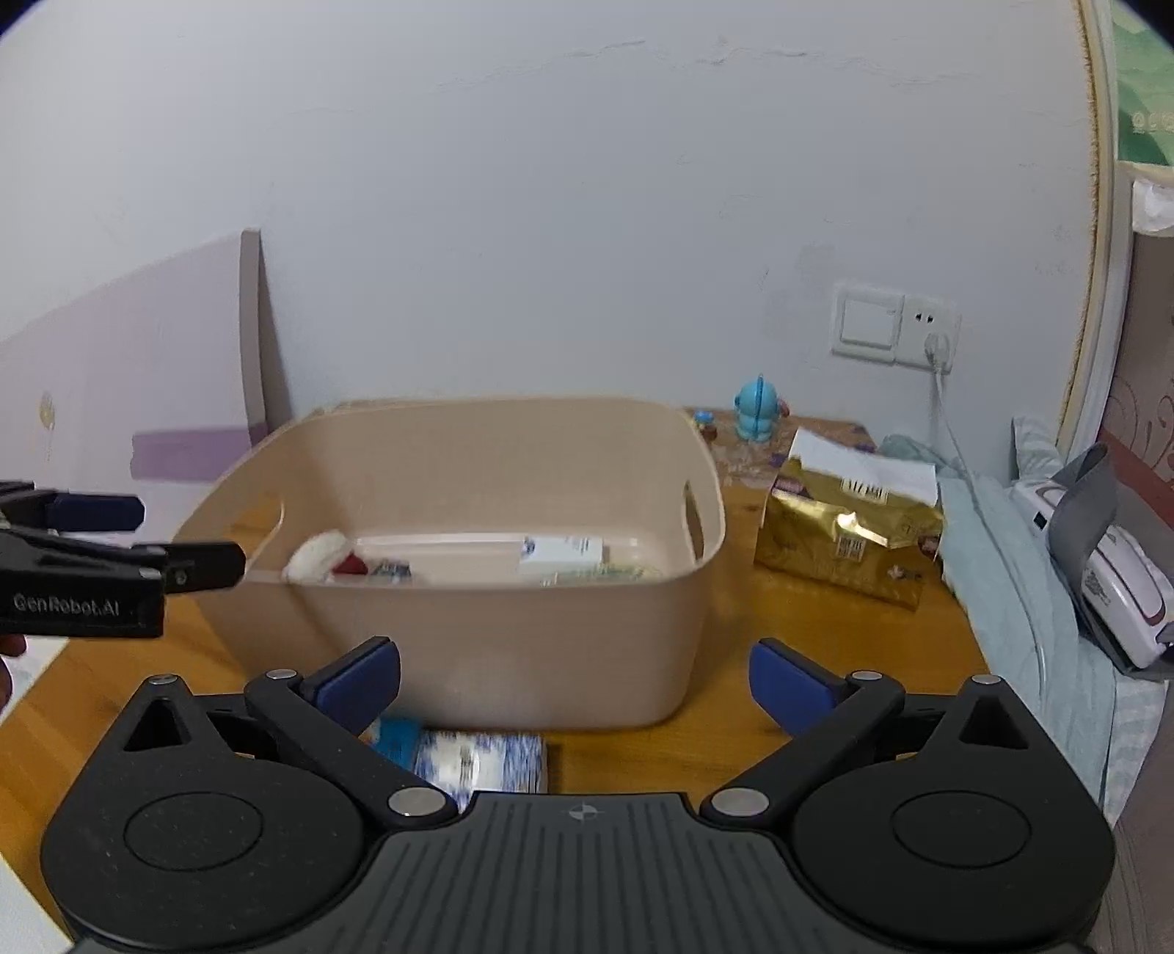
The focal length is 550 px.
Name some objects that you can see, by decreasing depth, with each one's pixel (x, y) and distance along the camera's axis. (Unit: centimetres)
1. blue toy figurine: [757, 404]; 56.2 cm
2. white wall socket: [921, 316]; 54.7 cm
3. white power cord: [936, 346]; 54.5 cm
4. beige plastic bin: [454, 488]; 41.1 cm
5. white small box: [540, 555]; 39.9 cm
6. gold foil package: [837, 523]; 34.7 cm
7. white and red object: [321, 555]; 34.7 cm

